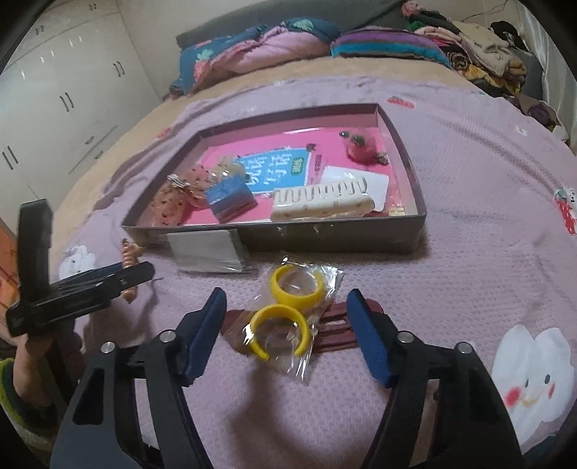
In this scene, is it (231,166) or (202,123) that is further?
(202,123)

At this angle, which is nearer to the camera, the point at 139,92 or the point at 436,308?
the point at 436,308

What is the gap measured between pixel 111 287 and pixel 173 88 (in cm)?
163.1

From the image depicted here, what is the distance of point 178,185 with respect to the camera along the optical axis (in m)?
0.23

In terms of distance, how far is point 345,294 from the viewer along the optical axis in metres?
0.15

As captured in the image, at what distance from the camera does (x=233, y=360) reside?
136 millimetres

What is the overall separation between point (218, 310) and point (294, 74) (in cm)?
86.7

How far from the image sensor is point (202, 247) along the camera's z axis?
0.17 meters

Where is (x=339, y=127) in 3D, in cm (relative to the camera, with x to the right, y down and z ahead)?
(7.8, -16.3, 29.4)

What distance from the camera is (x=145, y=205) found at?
0.813 feet

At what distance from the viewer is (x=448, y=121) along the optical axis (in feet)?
0.80

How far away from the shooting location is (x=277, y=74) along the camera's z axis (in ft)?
2.46

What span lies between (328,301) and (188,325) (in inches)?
3.74

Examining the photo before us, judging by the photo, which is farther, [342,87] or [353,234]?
[342,87]

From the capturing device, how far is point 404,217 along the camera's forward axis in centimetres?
12.6

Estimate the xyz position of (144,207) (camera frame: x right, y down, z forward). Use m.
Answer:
(-0.187, -0.039, 0.246)

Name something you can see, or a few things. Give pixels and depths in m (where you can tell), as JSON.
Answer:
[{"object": "strawberry-print quilt", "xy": [252, 43]}, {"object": "lilac bedspread", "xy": [469, 188], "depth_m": 0.166}]

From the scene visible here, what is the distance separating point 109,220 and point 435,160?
519mm
